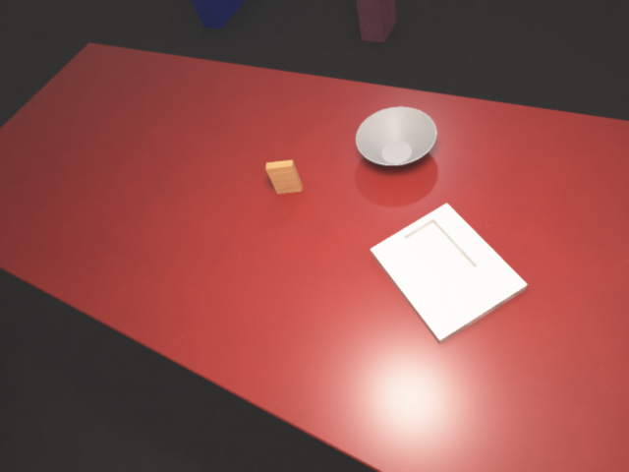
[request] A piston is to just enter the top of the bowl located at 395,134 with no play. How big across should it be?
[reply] 4.6 in.
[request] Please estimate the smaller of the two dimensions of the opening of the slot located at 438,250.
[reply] 1.9 in.
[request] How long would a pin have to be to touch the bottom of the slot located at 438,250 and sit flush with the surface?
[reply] 0.4 in.
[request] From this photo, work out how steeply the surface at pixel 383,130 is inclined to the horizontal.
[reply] 47 degrees.
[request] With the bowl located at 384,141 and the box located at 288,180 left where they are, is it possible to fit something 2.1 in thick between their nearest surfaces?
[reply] Yes.
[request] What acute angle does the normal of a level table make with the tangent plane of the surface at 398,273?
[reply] 89 degrees.
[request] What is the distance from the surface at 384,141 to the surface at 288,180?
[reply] 6.7 in.
